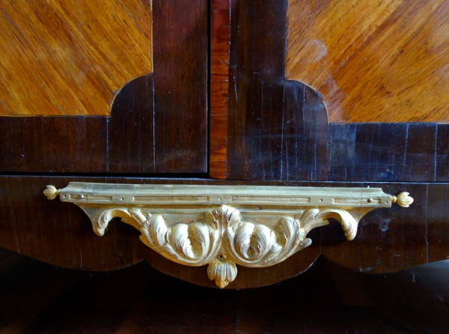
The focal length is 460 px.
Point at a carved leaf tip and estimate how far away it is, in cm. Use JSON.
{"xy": [222, 271], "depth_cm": 36.6}
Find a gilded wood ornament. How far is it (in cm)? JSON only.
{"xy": [226, 219], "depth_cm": 35.1}
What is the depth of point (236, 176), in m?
0.359
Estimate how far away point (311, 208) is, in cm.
35.0
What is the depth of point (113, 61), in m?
0.354
